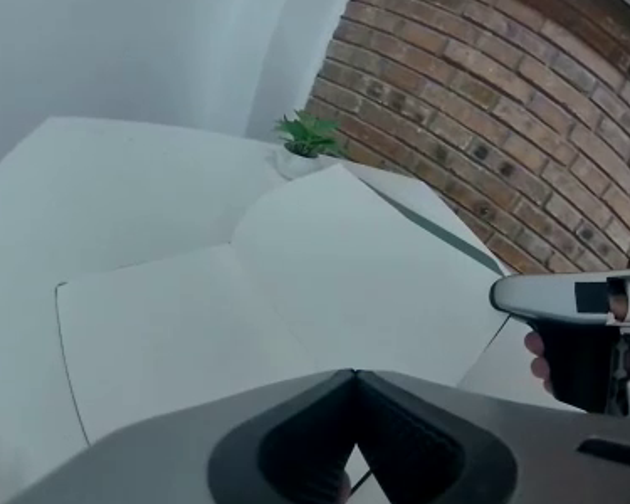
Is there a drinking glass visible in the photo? No, there is no drinking glass visible in the photo.
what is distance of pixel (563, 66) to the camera roughly 320mm
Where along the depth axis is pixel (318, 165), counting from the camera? roughly 362mm
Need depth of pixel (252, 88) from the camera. roughly 556mm
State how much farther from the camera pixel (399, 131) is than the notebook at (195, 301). roughly 425mm
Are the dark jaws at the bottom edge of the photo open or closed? Closed at the tips
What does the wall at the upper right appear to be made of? The wall appears to be made of brick.
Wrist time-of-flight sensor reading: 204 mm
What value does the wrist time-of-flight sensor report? 204 mm
